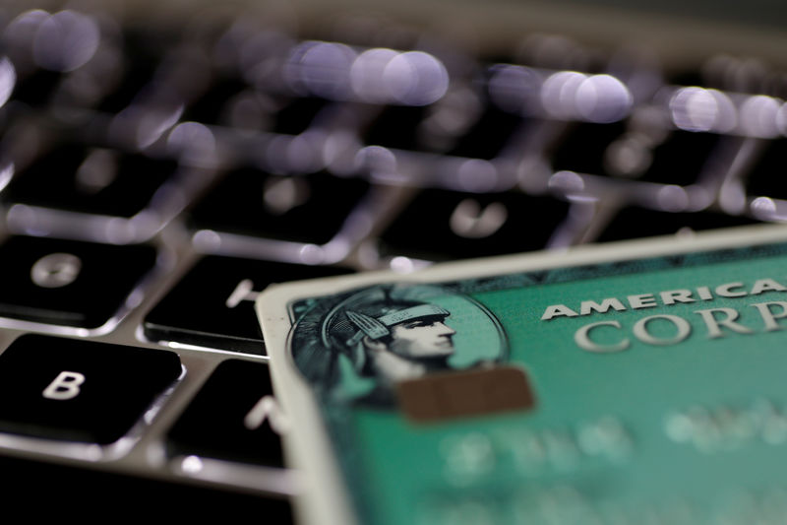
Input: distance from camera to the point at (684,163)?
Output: Roughly 12.1 centimetres from the viewpoint.
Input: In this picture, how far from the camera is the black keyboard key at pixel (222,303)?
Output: 10.2 centimetres from the camera.
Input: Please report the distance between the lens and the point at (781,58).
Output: It's 13.5 centimetres away.
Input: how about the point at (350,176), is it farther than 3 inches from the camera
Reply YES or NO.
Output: YES
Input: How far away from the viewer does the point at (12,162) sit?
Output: I'd say 12.5 centimetres.
